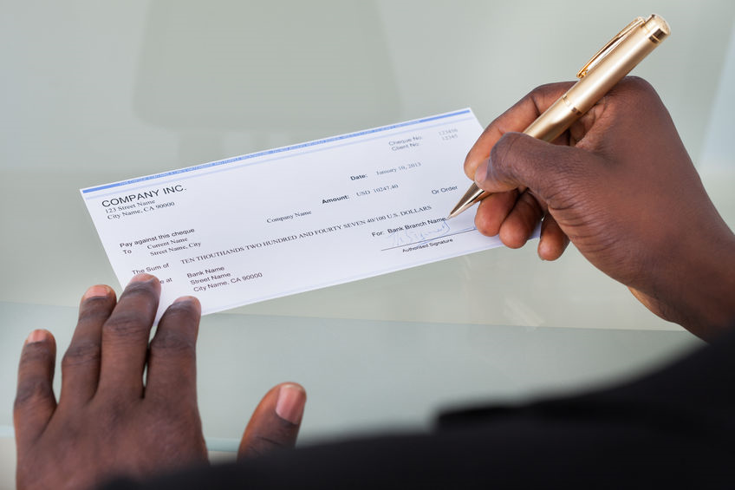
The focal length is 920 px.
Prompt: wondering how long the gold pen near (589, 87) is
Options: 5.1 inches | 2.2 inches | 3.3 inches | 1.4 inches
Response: 5.1 inches

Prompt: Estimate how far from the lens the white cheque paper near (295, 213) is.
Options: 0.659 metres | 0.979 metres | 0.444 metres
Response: 0.444 metres

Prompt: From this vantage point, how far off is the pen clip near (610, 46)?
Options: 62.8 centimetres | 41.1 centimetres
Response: 41.1 centimetres

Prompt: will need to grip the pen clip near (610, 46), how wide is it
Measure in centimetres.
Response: 0.4 centimetres

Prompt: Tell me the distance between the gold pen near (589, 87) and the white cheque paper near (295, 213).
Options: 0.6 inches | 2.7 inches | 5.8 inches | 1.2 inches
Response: 5.8 inches

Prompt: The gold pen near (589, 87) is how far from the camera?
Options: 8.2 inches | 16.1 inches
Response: 16.1 inches

